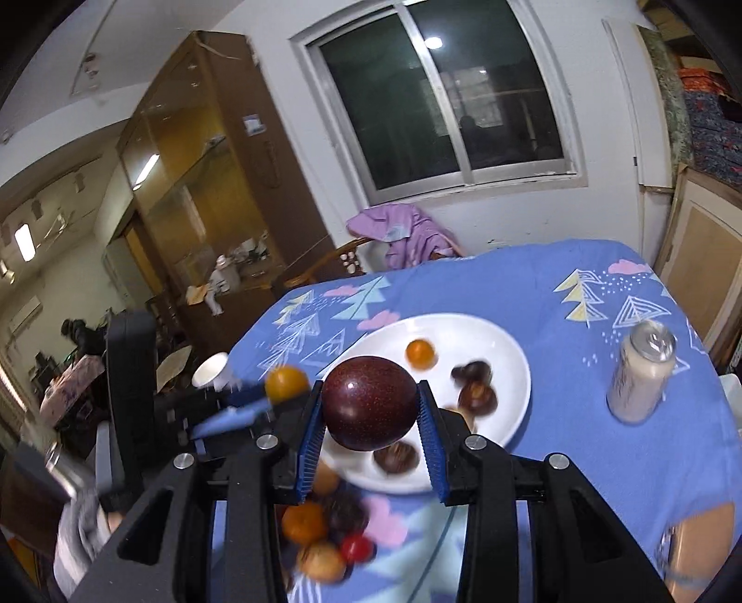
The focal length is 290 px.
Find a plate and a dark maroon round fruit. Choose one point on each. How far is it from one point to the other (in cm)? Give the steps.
Plate: pixel (459, 337), depth ≈ 37.4 cm
Dark maroon round fruit: pixel (369, 396), depth ≈ 9.9 cm
Difference across the image ≈ 11.8 cm
Depth difference = 37.4 - 9.9 = 27.5 cm
Total distance = √(difference across the image² + depth difference²) = √(11.8² + 27.5²) = 29.9 cm
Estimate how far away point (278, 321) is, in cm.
65.5
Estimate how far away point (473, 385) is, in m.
0.29
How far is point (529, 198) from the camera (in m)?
1.08
